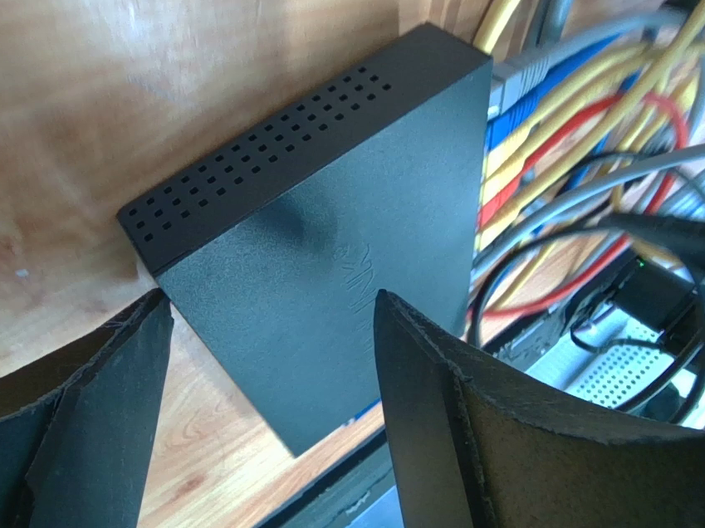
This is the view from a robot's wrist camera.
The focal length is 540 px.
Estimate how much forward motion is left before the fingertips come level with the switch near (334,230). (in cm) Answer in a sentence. The gripper's remaining advance to be level with the switch near (334,230) is 1.5 centimetres.
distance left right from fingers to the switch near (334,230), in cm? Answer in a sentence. The left/right gap between the gripper fingers and the switch near (334,230) measures 1.7 centimetres to the right.
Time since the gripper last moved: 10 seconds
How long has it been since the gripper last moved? 10 seconds
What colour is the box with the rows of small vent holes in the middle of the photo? The box is a dark grey, almost black.
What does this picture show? A dark box with small vent holes along one side lies on a wooden surface between gripper fingers, with many coloured cables plugged in along its far side.
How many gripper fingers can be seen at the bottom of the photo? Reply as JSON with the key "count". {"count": 2}
